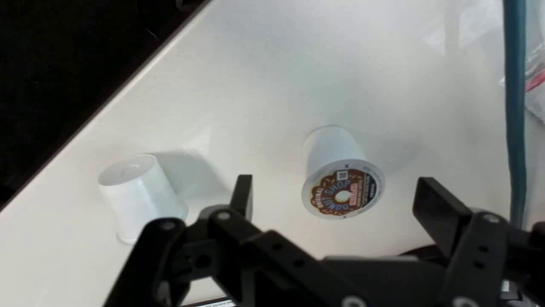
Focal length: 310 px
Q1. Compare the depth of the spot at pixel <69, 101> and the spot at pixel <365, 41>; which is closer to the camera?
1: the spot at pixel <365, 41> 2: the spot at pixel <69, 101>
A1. 1

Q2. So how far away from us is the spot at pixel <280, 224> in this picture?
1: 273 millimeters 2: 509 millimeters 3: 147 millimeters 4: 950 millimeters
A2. 1

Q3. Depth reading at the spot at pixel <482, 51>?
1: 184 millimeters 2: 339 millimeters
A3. 1

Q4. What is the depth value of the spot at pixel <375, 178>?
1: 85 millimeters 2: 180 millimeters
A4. 2

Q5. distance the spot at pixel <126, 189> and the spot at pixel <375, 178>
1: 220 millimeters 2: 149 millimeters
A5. 2

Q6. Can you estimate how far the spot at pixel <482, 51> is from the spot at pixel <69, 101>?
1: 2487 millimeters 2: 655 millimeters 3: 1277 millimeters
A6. 3

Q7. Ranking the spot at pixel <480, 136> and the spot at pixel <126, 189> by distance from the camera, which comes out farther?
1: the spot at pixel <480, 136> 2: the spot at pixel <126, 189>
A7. 1

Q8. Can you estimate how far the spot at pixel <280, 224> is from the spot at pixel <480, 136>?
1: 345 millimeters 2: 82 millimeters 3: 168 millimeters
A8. 3

